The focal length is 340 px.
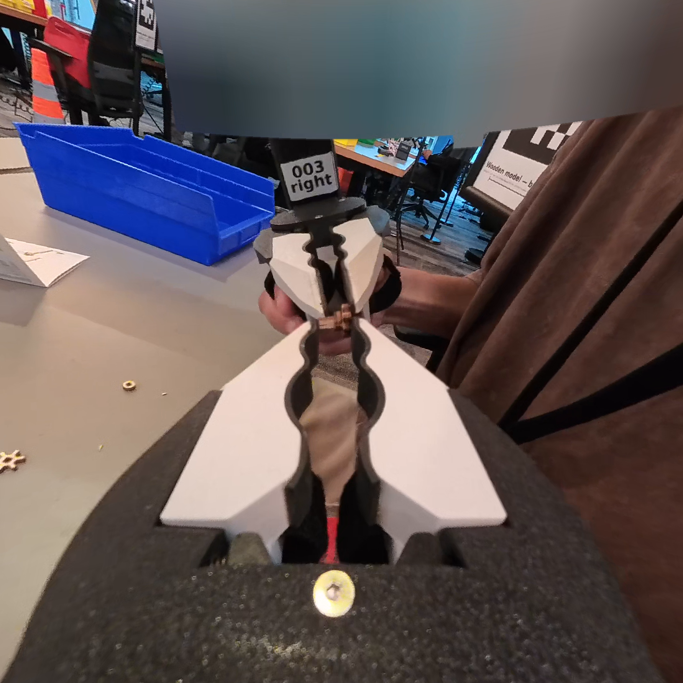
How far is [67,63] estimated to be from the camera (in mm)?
2196

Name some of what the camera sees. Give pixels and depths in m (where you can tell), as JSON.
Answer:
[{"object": "small ring", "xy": [128, 385]}, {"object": "grey table", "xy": [68, 349], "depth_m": 0.301}]

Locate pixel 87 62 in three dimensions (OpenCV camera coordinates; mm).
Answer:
(-1577, -1715, 2168)

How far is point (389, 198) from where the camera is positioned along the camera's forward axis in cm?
297.3

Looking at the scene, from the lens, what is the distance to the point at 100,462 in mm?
226

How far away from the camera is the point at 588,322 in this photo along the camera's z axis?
0.582 ft

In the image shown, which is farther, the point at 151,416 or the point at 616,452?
the point at 151,416

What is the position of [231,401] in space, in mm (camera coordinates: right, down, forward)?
(-30, 17, 91)

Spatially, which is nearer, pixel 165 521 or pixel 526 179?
pixel 165 521

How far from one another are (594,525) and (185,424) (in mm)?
164

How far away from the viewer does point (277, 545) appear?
7.44 inches

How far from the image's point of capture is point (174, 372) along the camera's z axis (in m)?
0.31

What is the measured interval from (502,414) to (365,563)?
0.444 ft

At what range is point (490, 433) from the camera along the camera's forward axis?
8.1 cm

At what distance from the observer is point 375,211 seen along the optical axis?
247 millimetres

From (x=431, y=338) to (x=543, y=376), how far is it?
21.3cm

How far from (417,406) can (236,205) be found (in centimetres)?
65.5

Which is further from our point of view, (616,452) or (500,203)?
(500,203)
